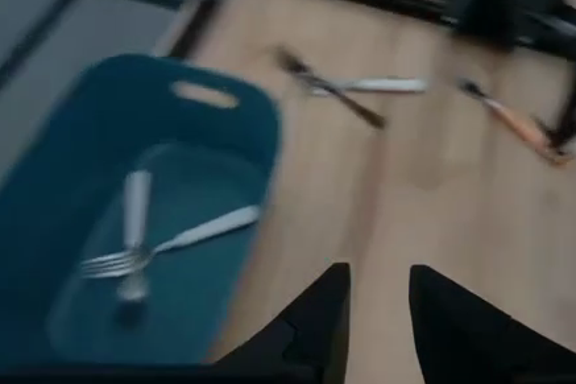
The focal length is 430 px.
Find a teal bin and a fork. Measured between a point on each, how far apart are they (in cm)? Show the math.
Teal bin: at (19, 313), depth ≈ 34.5 cm
Fork: at (115, 264), depth ≈ 41.0 cm
Offset across the image ≈ 5.5 cm
Depth offset = 41.0 − 34.5 = 6.5 cm
Straight-line distance = √(offset across the image² + depth offset²) = √(5.5² + 6.5²) = 8.5 cm
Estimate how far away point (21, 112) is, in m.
1.437
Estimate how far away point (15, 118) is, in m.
1.424
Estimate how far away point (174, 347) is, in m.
0.389
